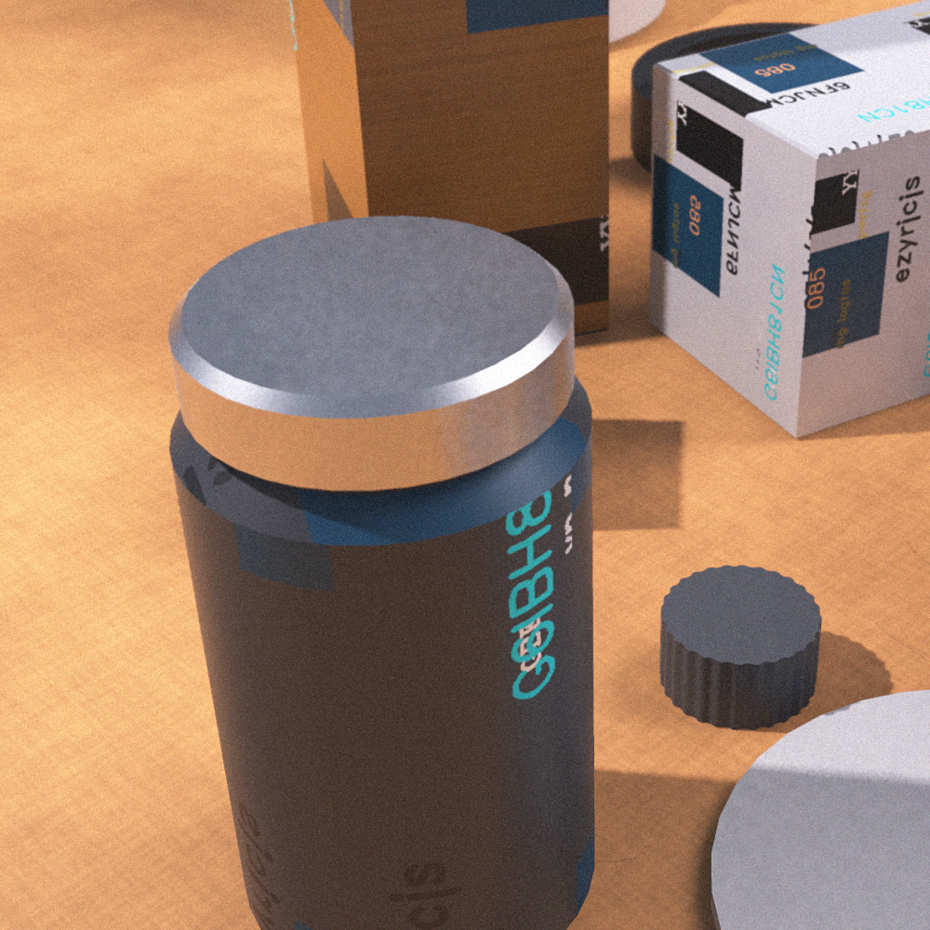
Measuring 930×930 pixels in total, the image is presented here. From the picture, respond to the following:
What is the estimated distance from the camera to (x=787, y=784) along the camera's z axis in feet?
1.00

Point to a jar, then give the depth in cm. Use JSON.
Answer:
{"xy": [393, 573], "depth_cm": 22.1}

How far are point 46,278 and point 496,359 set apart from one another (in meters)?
0.31

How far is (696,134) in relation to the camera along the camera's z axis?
16.08 inches

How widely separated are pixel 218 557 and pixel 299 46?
281 mm

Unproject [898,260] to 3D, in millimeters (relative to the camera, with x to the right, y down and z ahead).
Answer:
(101, -48, 393)

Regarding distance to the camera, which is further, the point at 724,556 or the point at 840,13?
the point at 840,13

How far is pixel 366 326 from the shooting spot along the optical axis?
0.23m

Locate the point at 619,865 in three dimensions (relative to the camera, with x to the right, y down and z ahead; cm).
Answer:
(2.7, 7.1, 29.7)

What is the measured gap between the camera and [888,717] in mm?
319

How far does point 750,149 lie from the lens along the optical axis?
0.39 meters

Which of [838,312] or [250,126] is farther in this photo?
[250,126]

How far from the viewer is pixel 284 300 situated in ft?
0.77

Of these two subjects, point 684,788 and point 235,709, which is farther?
point 684,788

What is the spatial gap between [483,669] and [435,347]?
46 millimetres

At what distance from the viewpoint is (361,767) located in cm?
24.1

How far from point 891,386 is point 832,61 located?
8.1cm

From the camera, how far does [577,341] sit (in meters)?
0.45
